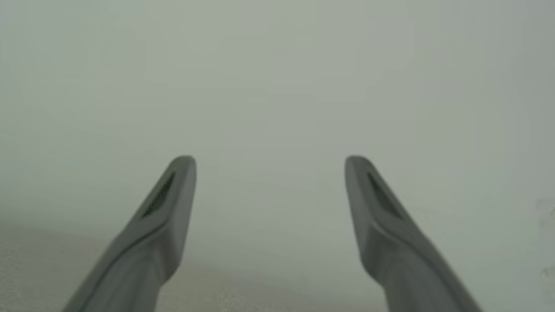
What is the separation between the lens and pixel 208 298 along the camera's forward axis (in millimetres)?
400

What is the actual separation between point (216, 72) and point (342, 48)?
18.2cm

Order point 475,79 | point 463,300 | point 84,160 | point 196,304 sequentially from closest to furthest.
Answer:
point 463,300 → point 196,304 → point 475,79 → point 84,160

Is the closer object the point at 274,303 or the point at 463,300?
the point at 463,300

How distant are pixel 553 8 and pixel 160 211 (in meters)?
0.566

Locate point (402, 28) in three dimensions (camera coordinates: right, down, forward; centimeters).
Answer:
(16.4, -16.8, 49.4)

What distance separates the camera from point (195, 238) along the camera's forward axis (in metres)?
0.615

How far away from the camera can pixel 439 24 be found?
48.8 centimetres

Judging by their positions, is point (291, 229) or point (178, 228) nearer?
point (178, 228)

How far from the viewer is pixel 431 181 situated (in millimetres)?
540

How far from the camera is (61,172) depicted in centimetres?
62.7

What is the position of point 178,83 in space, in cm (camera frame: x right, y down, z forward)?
(-14.9, -10.9, 55.6)

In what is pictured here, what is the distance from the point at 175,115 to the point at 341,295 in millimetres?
382

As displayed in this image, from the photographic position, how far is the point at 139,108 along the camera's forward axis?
1.889 feet

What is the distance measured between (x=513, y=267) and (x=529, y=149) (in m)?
0.176

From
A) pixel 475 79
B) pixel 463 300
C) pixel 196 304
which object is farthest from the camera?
pixel 475 79

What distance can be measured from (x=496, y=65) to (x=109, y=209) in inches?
24.43

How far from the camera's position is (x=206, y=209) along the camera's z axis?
60.0cm

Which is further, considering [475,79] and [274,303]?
[475,79]

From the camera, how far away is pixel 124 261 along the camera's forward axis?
7.2 centimetres

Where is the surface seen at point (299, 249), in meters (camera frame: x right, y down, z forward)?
(0.033, 0.146, 0.594)

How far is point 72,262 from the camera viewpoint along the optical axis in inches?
16.35

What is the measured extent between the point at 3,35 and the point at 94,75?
17.5 cm
